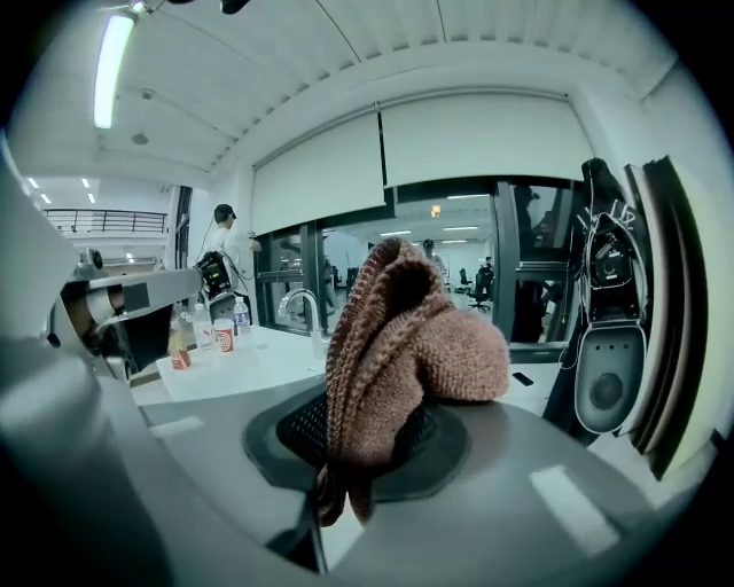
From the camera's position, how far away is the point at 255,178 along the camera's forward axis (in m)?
1.834

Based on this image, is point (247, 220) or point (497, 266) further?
point (247, 220)

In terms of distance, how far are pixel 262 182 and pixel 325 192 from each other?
1085 millimetres

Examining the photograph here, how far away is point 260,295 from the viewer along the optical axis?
209.2 centimetres

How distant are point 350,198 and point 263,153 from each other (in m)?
1.486

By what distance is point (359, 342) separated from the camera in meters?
0.068

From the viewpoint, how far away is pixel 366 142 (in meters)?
1.222

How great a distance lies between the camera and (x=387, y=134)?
3.758 feet

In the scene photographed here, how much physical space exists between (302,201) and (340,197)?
44.7cm

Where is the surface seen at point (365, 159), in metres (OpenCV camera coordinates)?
(-0.004, -1.061, 1.251)

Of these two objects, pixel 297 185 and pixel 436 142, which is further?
pixel 297 185

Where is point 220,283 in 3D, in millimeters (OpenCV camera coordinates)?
(-1277, -27, 1258)

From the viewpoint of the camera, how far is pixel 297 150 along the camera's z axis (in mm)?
1515

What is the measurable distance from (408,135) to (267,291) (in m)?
2.348

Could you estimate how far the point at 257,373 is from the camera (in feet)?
1.570

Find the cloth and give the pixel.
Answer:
[401, 344]

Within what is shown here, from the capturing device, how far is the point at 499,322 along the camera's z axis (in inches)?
40.86
